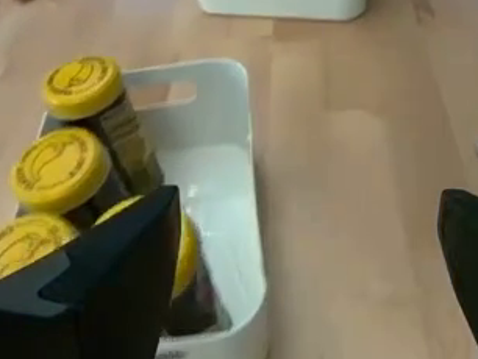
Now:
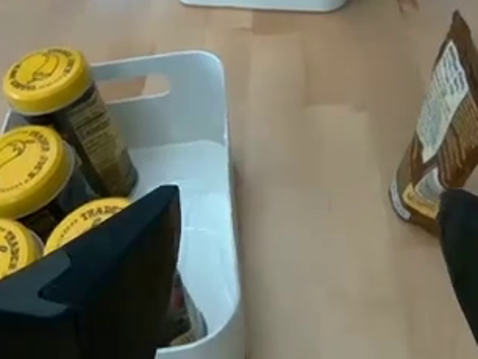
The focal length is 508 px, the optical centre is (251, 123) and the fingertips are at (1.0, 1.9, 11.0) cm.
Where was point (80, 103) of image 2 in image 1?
[112, 108]
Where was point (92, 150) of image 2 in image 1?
[123, 152]
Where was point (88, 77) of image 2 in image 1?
[120, 83]
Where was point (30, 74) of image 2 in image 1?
[67, 80]
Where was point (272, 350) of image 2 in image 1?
[295, 344]
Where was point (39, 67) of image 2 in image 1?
[76, 74]
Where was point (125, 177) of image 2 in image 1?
[153, 178]
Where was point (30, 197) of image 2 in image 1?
[71, 194]
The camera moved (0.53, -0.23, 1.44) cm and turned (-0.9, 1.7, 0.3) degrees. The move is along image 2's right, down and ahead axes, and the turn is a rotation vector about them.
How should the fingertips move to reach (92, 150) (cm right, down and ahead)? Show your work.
In image 1: (123, 152)
Lens distortion: small
Corrected for the turn = (123, 152) rotated by (0.9, -1.7, -0.3) degrees = (107, 145)
Shift in x = 107 − 92 = 15 px
Pixels from centre = 107 − 251 = -144 px
Depth = (focal length × move right − pixels from centre × move ahead) / shift = (508 × 0.53 − (-144) × 1.44) / 15 = (269.24 − (-207.36)) / 15 = 476.6 / 15 = 31.8 cm
Right of the camera = (x − centre x) × depth / focal length = (92 − 251) × 31.8 / 508 = -10.0 cm
Down from the camera = (y − centre y) × depth / focal length = (150 − 123) × 31.8 / 508 = 1.7 cm
From the fingertips = (right, down, depth) − fingertips = (-10.0, 1.7, 31.8) − (1.0, 1.9, 11.0) = (-11.0, -0.2, 20.8) cm
Between the fingers? no
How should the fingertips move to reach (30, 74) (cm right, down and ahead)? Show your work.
In image 1: (67, 80)
Lens distortion: small
Corrected for the turn = (67, 80) rotated by (0.9, -1.7, -0.3) degrees = (49, 72)
Shift in x = 49 − 30 = 19 px
Pixels from centre = 49 − 251 = -202 px
Depth = (focal length × move right − pixels from centre × move ahead) / shift = (508 × 0.53 − (-202) × 1.44) / 19 = (269.24 − (-290.88)) / 19 = 560.12 / 19 = 29.5 cm
Right of the camera = (x − centre x) × depth / focal length = (30 − 251) × 29.5 / 508 = -12.8 cm
Down from the camera = (y − centre y) × depth / focal length = (74 − 123) × 29.5 / 508 = -2.8 cm
From the fingertips = (right, down, depth) − fingertips = (-12.8, -2.8, 29.5) − (1.0, 1.9, 11.0) = (-13.8, -4.7, 18.5) cm
Between the fingers? no
